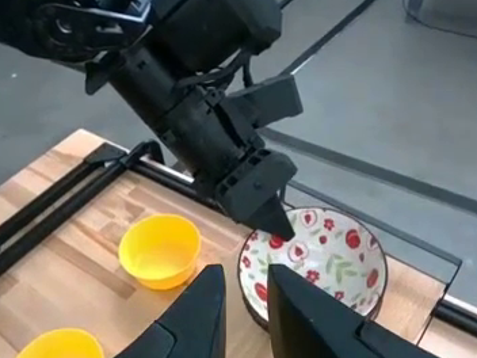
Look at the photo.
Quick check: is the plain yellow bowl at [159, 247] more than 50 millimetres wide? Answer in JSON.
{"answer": true}
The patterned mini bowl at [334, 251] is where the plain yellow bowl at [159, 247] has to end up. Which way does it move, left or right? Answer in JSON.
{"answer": "right"}
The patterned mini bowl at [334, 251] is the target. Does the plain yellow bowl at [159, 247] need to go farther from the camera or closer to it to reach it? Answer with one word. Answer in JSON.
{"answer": "closer"}
